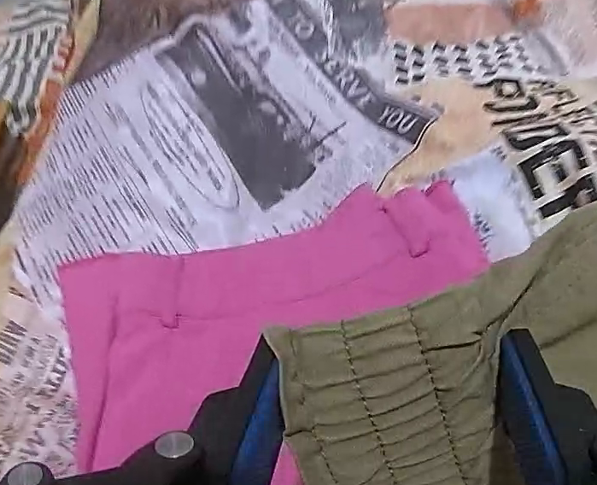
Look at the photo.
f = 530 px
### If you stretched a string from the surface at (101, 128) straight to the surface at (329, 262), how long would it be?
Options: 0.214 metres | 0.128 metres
0.214 metres

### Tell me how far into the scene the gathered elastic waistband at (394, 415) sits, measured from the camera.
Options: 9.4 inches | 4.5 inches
4.5 inches

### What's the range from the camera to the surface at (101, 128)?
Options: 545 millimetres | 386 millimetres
386 millimetres

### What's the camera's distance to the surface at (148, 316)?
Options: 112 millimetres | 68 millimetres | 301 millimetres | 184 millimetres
301 millimetres

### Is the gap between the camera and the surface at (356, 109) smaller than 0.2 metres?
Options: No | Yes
No

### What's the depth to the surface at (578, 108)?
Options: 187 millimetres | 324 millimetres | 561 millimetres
324 millimetres

